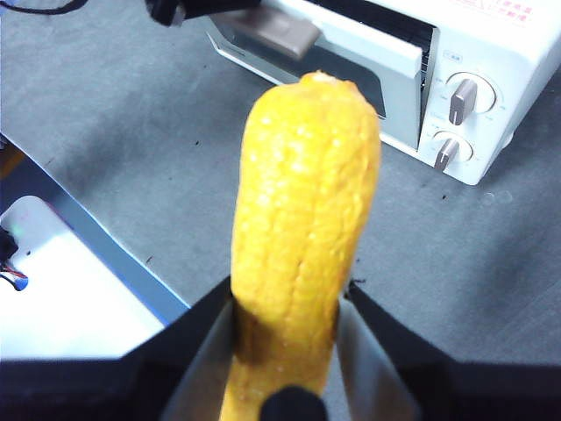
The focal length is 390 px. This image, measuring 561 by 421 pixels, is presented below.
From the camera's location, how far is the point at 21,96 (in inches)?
23.94

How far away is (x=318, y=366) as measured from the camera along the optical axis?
117 millimetres

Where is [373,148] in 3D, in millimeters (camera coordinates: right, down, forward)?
(22, -15, 100)

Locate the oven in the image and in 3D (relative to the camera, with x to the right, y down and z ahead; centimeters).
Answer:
(517, 53), at (13.7, -9.3, 23.6)

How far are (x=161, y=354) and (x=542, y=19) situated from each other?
0.276 meters

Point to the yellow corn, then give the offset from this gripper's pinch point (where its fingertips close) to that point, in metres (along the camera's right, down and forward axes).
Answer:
(302, 220), offset (0.004, -0.023, -0.036)

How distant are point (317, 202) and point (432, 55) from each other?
0.235m

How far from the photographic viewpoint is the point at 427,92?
0.320 metres

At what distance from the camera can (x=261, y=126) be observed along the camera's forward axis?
0.097 metres

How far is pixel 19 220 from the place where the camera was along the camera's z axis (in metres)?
0.515

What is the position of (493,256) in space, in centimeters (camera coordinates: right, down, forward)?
(20.1, 4.6, 38.9)

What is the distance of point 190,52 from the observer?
0.575m

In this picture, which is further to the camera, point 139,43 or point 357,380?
point 139,43

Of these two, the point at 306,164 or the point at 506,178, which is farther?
the point at 506,178

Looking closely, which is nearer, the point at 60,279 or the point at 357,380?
the point at 357,380

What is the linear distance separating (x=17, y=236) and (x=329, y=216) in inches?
21.28

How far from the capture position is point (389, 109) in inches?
14.69

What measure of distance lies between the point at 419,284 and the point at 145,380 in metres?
0.368

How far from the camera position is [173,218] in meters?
0.474
